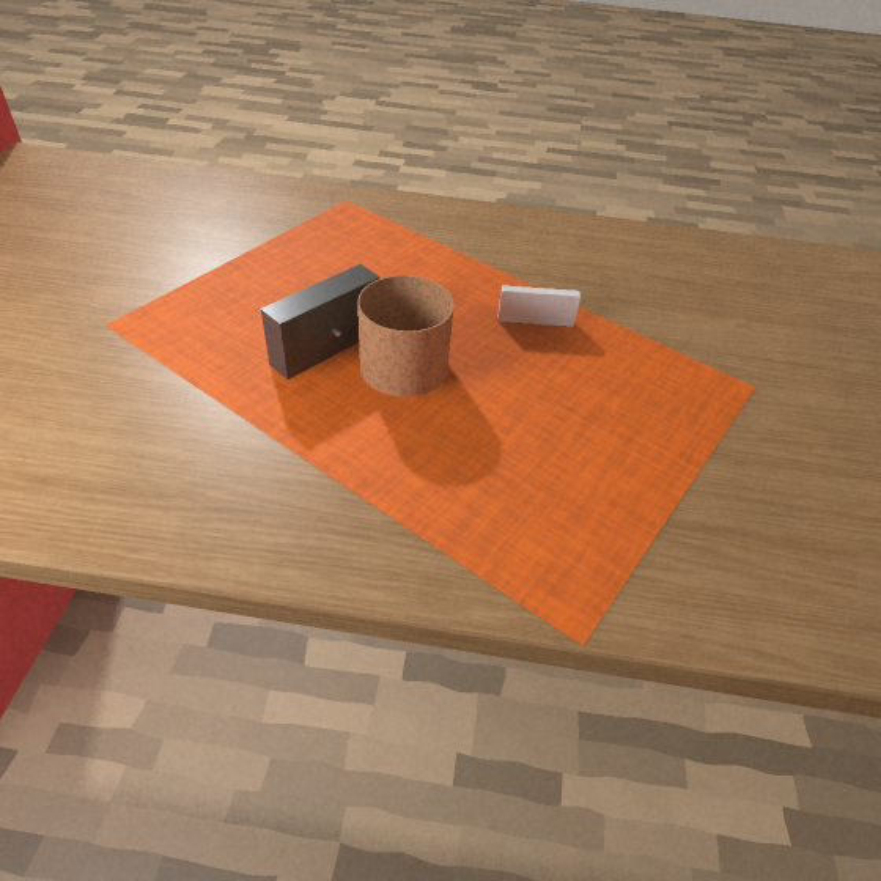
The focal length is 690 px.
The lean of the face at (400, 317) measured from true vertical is 0°.
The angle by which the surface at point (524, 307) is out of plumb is 0°.
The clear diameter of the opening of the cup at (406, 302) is 9 centimetres.
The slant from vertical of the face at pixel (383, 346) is 0°.
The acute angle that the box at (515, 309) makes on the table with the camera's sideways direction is 2°.
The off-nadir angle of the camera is 44°.
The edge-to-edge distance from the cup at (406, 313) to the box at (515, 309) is 9 centimetres.
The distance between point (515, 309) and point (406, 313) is 12 centimetres.
